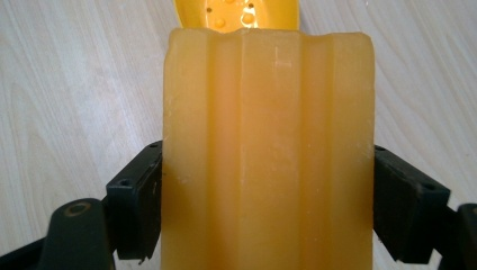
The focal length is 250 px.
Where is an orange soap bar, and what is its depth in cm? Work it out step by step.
Location: (268, 152)
Endpoints: (162, 148), (374, 150)
Apparent size = √((374 − 162)² + (150 − 148)²) = 212 px
Real size ≈ 6.6 cm
Depth = focal length × real size / apparent size = 250 × 6.6 / 212 = 7.8 cm
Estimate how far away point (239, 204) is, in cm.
7.3
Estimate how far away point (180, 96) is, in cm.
7.4
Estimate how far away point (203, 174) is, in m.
0.075
